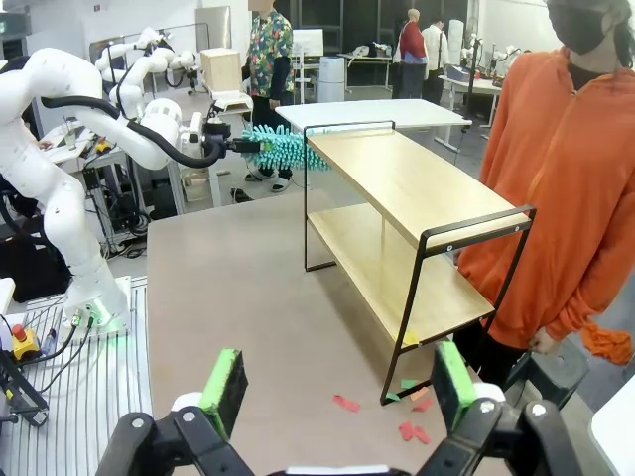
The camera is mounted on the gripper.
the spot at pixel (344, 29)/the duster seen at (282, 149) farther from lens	the spot at pixel (344, 29)
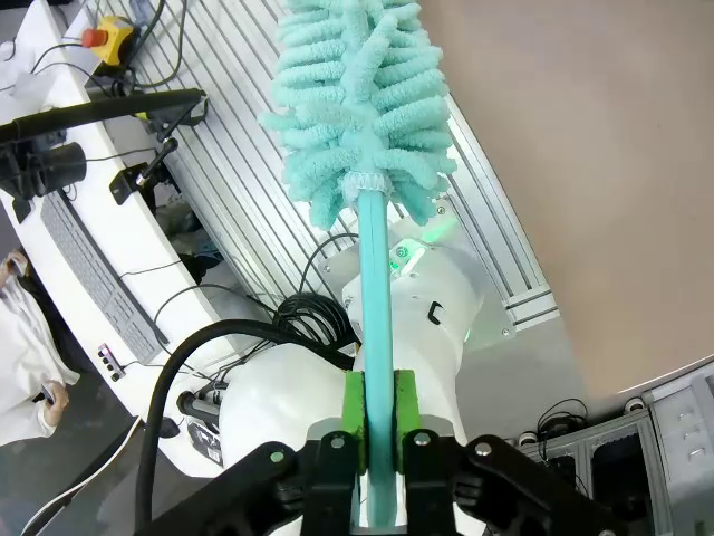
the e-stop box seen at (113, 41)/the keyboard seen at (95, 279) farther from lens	the keyboard
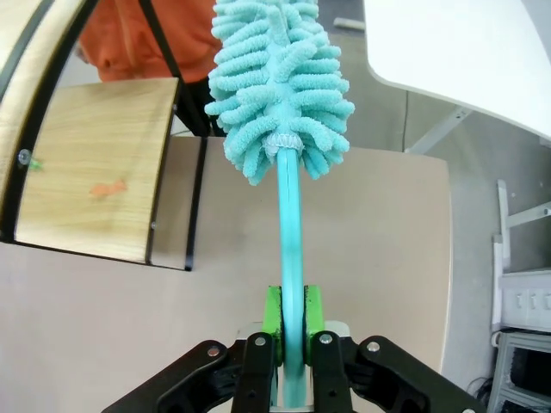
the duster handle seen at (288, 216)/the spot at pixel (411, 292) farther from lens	the spot at pixel (411, 292)
